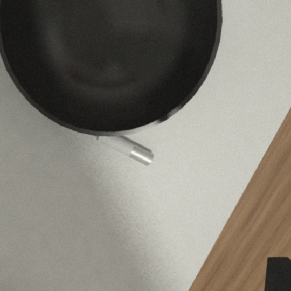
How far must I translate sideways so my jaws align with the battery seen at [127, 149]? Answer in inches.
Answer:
right by 0.5 inches
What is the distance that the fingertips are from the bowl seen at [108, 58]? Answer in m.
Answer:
0.165 metres
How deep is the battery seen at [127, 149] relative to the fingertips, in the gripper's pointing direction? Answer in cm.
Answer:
14.3 centimetres
